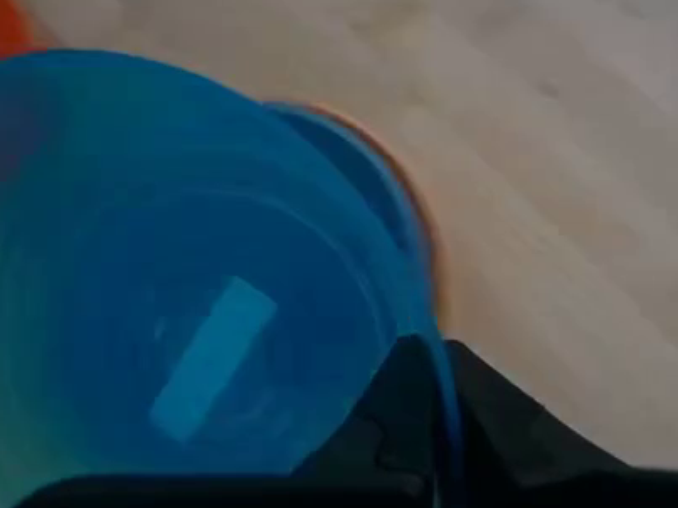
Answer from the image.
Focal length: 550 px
the point at (446, 362) distance from lens: 9 centimetres
the point at (545, 194) distance from lens: 28 centimetres
the point at (243, 354) distance from lens: 15 centimetres
the point at (561, 155) distance from lens: 28 centimetres
the point at (444, 93) distance from lens: 30 centimetres
the point at (121, 275) distance from lens: 15 centimetres
